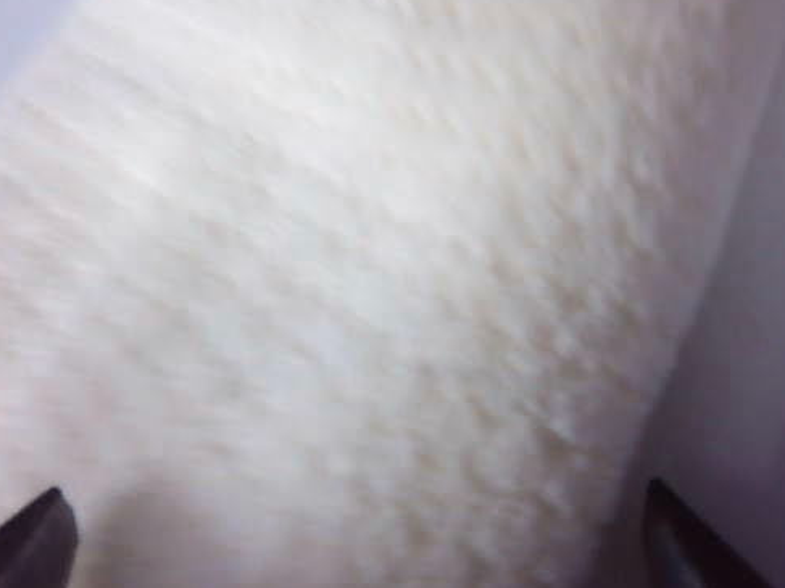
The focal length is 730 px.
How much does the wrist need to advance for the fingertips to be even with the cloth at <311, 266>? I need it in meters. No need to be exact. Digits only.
0.04
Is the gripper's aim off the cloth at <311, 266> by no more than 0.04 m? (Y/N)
Y
